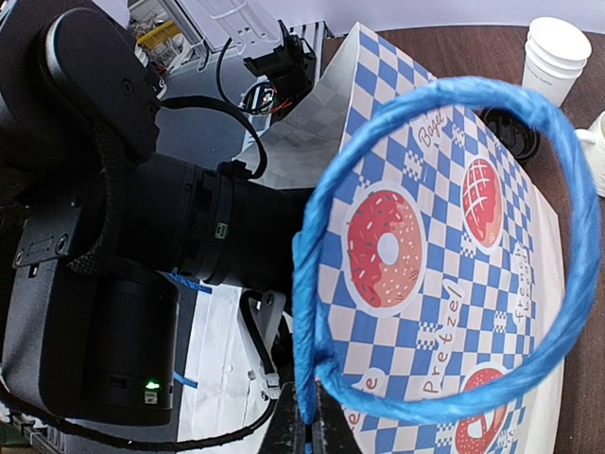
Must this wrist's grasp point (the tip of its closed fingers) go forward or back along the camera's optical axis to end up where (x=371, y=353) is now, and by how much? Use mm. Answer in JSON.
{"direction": "forward", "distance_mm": 25}

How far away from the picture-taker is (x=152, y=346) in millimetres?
101

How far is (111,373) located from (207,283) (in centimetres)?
7.1

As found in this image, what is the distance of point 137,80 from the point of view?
0.09 m

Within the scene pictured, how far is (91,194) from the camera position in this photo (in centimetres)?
8.8

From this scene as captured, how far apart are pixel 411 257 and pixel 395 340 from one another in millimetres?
38

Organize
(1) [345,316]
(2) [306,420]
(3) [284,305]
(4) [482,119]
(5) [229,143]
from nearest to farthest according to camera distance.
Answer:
1. (2) [306,420]
2. (1) [345,316]
3. (3) [284,305]
4. (4) [482,119]
5. (5) [229,143]

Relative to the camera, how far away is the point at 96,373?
0.08m

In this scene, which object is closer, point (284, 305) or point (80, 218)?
point (80, 218)

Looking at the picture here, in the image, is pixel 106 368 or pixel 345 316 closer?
pixel 106 368

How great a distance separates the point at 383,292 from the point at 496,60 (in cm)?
54.7

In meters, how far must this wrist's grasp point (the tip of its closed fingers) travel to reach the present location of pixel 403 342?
0.05

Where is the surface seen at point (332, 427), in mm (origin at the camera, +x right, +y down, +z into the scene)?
(6, 48, 65)

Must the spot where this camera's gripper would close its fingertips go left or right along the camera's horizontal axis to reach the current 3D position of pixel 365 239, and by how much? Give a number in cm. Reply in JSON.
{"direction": "right", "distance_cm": 2.1}

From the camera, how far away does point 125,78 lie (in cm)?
8.5

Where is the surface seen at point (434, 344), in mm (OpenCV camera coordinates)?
(62, 59, 141)

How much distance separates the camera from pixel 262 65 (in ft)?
1.43

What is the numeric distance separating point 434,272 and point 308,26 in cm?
66.6

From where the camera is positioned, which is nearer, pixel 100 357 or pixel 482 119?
pixel 100 357

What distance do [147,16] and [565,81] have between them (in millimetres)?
976

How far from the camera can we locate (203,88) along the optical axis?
0.64m

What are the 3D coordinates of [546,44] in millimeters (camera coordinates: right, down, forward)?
(296, -222, 275)

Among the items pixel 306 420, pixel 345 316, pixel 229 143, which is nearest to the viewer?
pixel 306 420

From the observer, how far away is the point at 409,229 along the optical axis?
142 millimetres

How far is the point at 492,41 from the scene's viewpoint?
46.7 centimetres

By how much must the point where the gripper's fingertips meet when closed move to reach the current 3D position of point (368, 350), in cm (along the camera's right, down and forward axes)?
(2.2, -0.6, 2.5)

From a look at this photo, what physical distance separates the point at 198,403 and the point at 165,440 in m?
0.10
